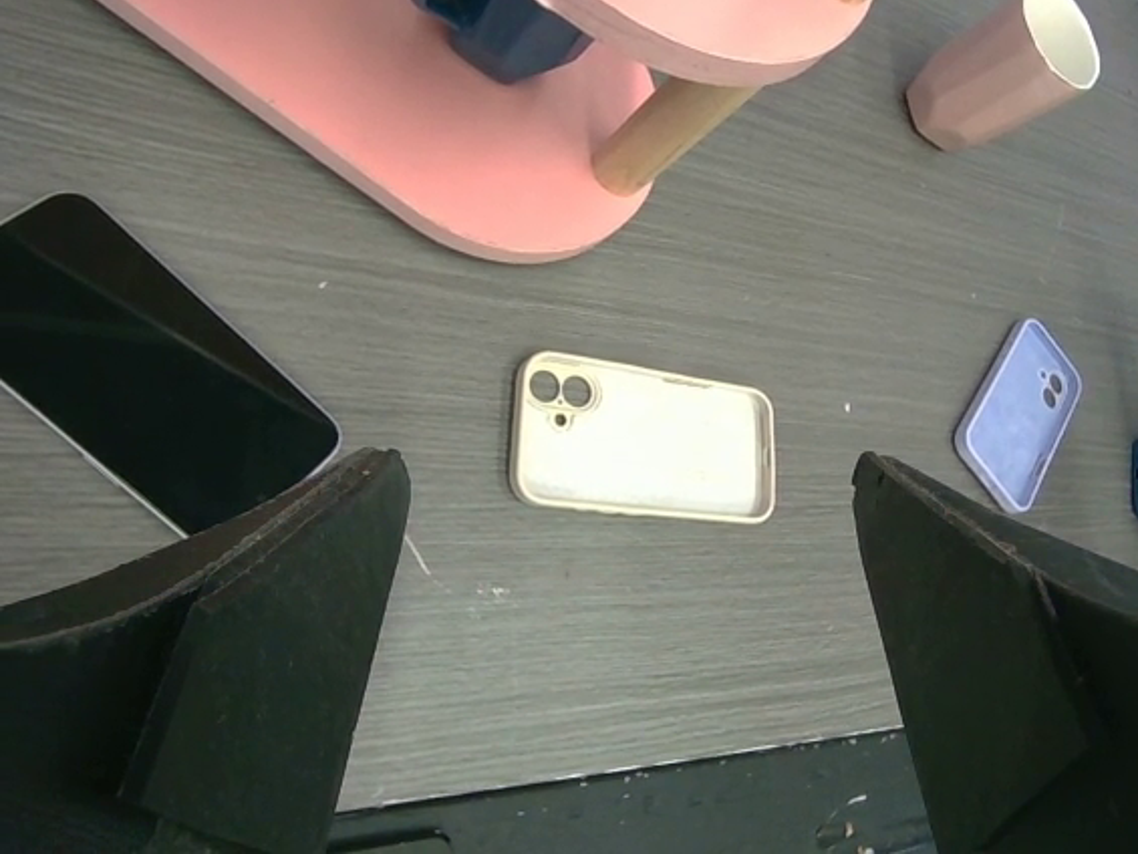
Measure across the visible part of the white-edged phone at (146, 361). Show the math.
True size ≈ 6.9 cm
Endpoints: (74, 442), (200, 302)
Size in the image = sqrt((200 - 74)^2 + (442 - 302)^2) = 188 px
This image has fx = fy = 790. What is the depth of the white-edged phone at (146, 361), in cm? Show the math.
Depth = focal length * true size / size in the image = 790 * 6.9 / 188 = 29.0 cm
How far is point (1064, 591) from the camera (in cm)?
8.0
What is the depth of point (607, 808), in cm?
35.8
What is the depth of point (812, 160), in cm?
53.3
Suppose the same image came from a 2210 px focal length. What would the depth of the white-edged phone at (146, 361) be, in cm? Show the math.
Depth = focal length * true size / size in the image = 2210 * 6.9 / 188 = 81.1 cm
